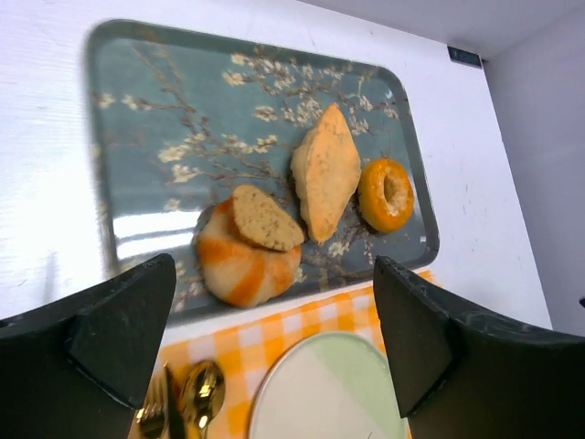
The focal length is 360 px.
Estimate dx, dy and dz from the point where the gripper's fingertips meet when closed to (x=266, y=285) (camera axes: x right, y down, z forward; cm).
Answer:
(-1.3, 4.4, 19.7)

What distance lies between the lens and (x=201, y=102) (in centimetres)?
39.7

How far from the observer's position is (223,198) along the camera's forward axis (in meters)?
0.389

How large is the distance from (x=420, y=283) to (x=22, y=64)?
15.15 inches

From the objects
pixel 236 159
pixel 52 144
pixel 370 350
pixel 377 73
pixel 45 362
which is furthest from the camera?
pixel 377 73

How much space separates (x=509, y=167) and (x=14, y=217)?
80.8 centimetres

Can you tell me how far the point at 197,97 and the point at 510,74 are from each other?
70.6 cm

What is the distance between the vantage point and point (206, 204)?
1.241 feet

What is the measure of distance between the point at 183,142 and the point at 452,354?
1.158 feet

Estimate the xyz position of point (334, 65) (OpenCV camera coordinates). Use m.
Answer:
(0.070, -0.227, 0.514)

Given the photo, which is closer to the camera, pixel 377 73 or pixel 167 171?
pixel 167 171

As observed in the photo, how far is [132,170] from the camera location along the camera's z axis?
13.74 inches

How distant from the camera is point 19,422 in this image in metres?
0.068

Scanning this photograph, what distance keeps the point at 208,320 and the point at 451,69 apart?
2.095ft

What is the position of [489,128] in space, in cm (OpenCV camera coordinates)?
(40.6, -18.8, 70.8)

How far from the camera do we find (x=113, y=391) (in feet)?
0.324

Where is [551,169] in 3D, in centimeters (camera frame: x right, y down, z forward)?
(53.3, -10.7, 71.1)

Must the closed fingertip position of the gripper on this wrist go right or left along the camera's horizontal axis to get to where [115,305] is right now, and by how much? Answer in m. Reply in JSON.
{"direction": "left", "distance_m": 0.042}

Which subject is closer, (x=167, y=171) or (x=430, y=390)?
(x=430, y=390)

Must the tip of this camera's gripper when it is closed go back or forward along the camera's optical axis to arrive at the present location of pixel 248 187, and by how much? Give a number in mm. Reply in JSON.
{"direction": "forward", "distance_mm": 200}

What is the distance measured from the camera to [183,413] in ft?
1.051

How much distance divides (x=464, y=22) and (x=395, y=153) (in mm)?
316

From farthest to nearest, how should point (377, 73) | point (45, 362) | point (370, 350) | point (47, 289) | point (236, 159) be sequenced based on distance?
1. point (377, 73)
2. point (370, 350)
3. point (236, 159)
4. point (47, 289)
5. point (45, 362)

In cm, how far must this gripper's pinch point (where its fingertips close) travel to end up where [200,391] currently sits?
22.9

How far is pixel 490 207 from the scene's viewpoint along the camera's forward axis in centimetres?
65.4

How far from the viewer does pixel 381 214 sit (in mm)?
455

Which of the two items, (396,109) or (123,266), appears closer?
(123,266)
